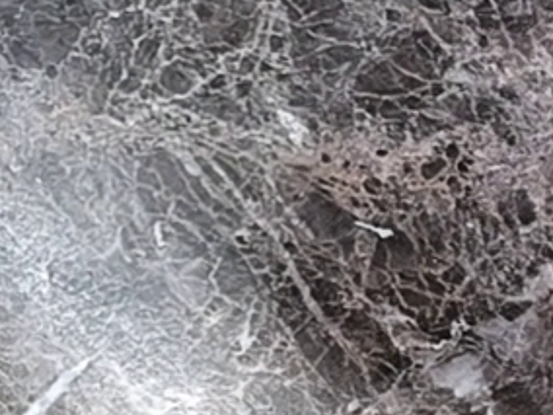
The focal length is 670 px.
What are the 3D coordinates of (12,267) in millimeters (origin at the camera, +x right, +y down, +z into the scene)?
(-68, 16, 164)

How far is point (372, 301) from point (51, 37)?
10.2 cm

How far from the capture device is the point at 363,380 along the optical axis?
0.15 metres

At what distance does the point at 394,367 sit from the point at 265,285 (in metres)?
0.04

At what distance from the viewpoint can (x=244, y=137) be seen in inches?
6.00

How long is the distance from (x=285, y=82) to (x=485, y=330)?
7.2 centimetres

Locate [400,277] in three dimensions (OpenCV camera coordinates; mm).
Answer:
(28, 16, 149)

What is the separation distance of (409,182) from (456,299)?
2.8cm

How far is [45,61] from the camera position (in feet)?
0.52

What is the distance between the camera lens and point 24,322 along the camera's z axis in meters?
0.16

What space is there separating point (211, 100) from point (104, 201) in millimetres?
36

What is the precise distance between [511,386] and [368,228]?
50 millimetres

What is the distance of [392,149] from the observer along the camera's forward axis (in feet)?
0.48

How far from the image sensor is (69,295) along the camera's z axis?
161mm

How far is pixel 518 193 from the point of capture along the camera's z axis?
0.14 m

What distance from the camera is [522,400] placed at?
146 millimetres

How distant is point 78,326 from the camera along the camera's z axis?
0.529ft

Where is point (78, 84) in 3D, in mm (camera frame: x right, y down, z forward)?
(-49, -30, 158)
